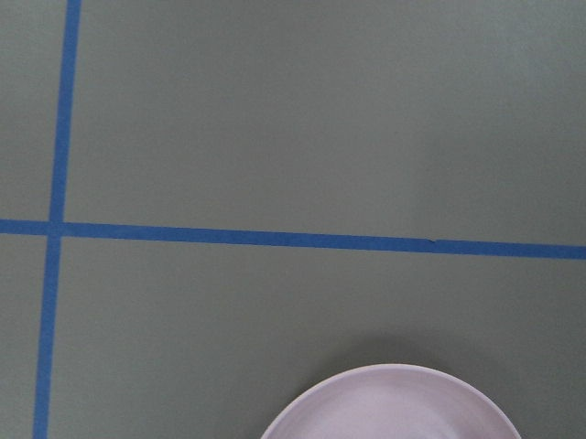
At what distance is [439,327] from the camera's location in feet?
0.992

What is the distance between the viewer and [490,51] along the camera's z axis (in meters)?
0.307

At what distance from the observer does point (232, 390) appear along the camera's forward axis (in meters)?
0.297

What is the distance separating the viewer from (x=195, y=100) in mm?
300

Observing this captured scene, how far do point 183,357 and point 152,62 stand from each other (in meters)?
0.208

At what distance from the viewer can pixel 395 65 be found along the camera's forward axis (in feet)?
1.000

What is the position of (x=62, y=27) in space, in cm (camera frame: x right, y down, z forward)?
(-16.2, -13.6, 29.8)

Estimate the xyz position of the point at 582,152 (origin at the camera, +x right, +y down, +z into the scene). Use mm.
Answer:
(211, -50, 308)

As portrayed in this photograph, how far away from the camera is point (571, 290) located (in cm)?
30.6

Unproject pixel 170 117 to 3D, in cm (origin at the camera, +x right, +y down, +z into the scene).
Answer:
(-8.6, -7.3, 29.9)

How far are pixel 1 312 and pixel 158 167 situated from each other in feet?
0.485

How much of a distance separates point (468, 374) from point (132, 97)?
0.309 metres

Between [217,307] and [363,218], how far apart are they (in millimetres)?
121

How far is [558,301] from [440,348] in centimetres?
9.2

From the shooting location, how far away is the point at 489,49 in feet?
1.006

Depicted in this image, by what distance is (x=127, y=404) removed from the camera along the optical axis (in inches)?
11.62

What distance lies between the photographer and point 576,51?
0.309 m

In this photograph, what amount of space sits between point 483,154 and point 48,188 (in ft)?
1.012
